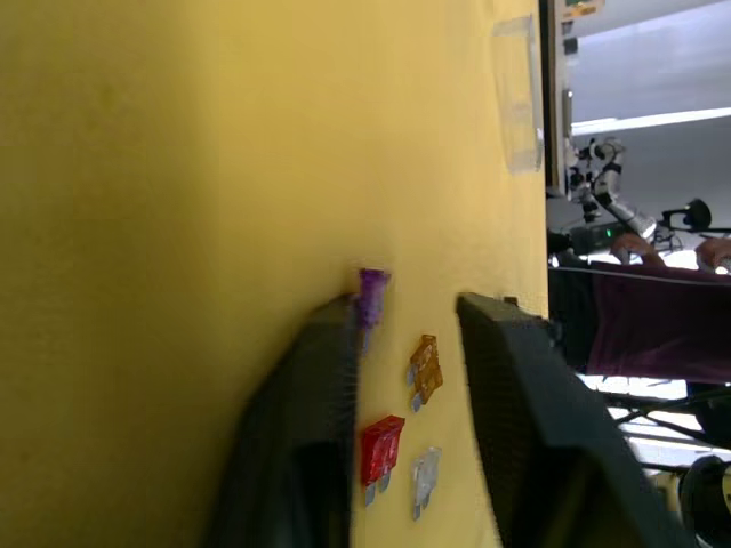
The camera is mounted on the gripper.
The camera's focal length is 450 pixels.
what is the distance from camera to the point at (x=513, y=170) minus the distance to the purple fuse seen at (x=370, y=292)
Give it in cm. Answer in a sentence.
The point at (x=513, y=170) is farther by 18.7 cm.
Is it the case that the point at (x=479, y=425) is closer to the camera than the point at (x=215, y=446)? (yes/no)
No
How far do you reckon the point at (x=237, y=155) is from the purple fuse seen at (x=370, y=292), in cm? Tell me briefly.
approx 4.2 cm
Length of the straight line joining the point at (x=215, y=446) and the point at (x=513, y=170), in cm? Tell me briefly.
26.6 cm
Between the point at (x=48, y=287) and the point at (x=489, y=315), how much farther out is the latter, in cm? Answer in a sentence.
The point at (x=489, y=315) is farther by 3.3 cm.
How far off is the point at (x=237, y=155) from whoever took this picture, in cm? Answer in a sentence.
I'd estimate 7.0 cm.
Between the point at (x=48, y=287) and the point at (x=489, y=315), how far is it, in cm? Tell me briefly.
6.7 cm or so.
